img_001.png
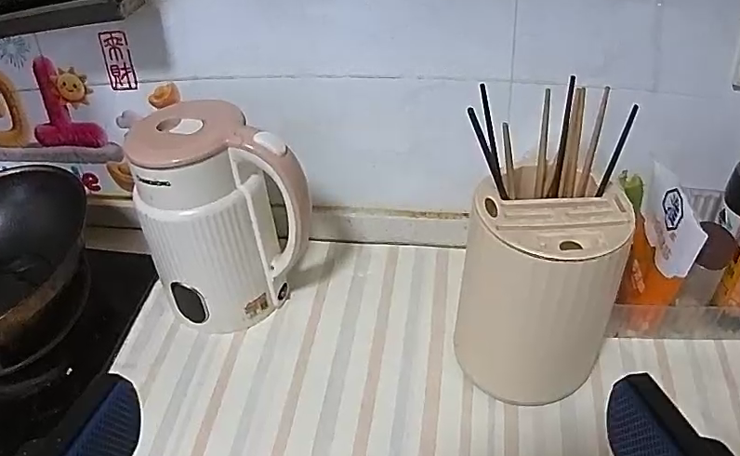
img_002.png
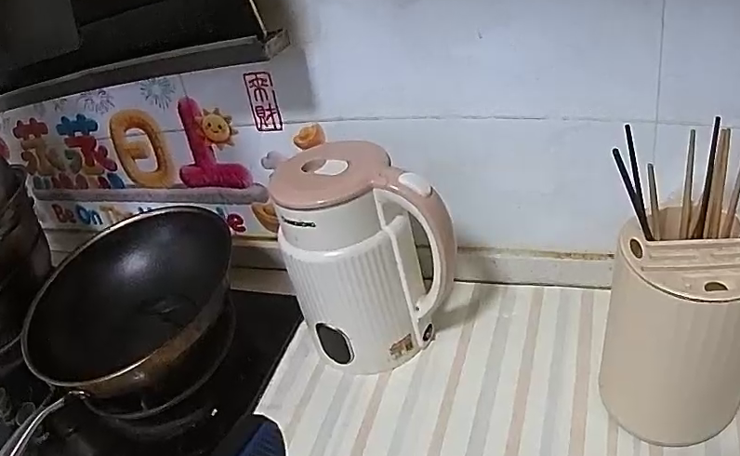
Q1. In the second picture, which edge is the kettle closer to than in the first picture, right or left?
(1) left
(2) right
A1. 2

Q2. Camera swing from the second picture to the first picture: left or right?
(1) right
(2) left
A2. 1

